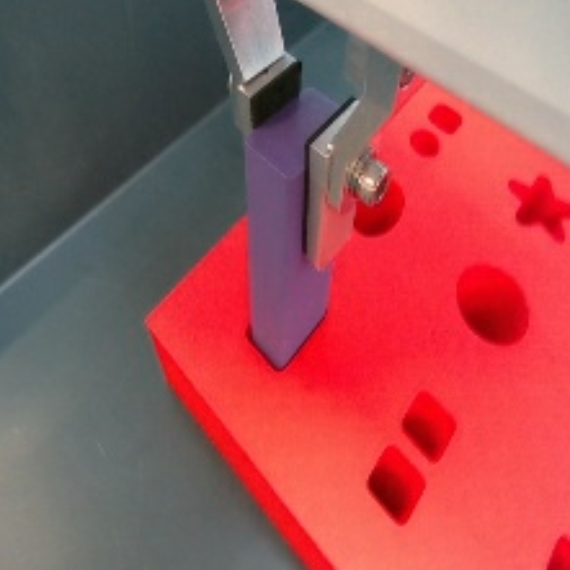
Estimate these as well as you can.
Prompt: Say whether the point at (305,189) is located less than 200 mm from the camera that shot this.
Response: Yes.

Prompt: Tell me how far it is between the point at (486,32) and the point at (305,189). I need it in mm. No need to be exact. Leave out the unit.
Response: 68

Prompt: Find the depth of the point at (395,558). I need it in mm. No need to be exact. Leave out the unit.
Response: 145

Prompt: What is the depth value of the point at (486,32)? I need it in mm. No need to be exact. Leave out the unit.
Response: 65

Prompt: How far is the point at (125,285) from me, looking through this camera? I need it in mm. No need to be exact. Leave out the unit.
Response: 248

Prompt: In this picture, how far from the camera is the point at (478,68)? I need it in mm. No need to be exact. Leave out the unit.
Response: 67

